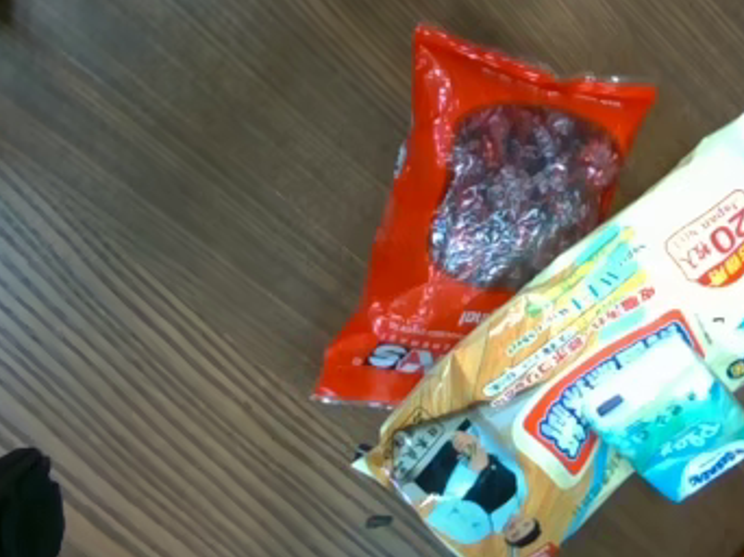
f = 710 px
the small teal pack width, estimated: 4.9 centimetres
